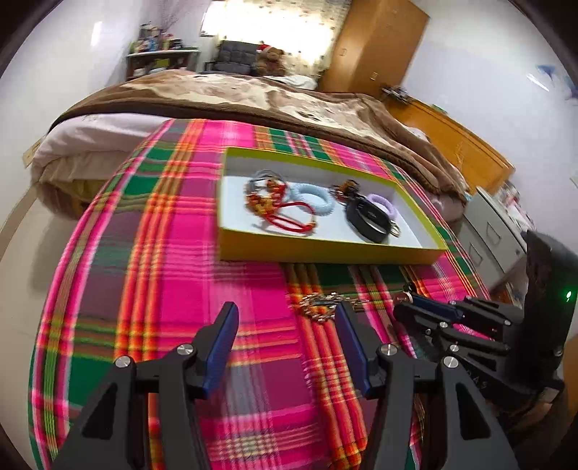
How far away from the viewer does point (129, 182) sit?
19.7 centimetres

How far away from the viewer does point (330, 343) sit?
15.2 centimetres

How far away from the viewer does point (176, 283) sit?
14.7 centimetres

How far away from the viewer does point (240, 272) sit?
17.1 centimetres

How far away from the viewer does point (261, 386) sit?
11.8 centimetres

